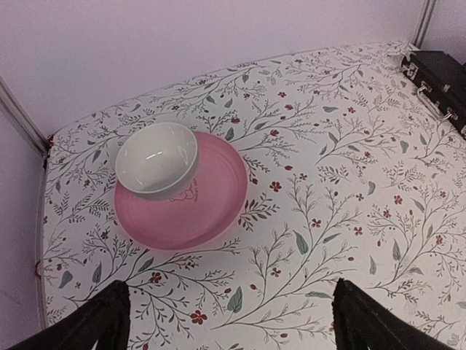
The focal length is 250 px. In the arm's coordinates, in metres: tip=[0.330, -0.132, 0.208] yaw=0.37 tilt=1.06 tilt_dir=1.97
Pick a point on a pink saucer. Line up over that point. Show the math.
Pink saucer: at (213, 193)
Where the gripper would land: (242, 314)
Offset right in the image ≈ -0.036 m
Offset up in the image ≈ 0.165 m
Image right, in the arm's axes = (cos(yaw), sin(yaw)) = (cos(0.37), sin(0.37)) = (0.932, 0.362)
Image up, in the arm's axes = (-sin(yaw), cos(yaw)) = (-0.362, 0.932)
Move = offset right * image right + offset up * image up = -0.036 * (0.932, 0.362) + 0.165 * (-0.362, 0.932) = (-0.093, 0.141) m
New position = tip + move = (0.330, -0.132) + (-0.093, 0.141) = (0.237, 0.009) m
Length of the move = sqrt((-0.093)^2 + 0.141^2) = 0.169 m
Already lined up (within 0.02 m)? 0.169 >= 0.02, so no
